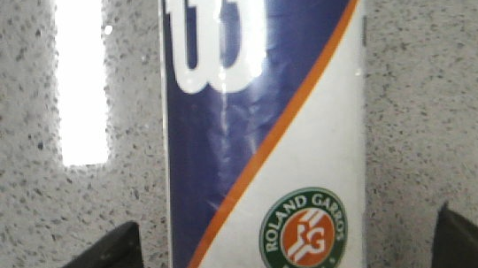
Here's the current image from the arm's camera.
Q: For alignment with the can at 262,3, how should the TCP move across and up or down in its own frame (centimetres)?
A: 0.8 cm left / 6.1 cm up
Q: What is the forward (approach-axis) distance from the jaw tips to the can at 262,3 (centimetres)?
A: 2.6 cm
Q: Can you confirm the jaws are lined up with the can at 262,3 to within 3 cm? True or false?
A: false
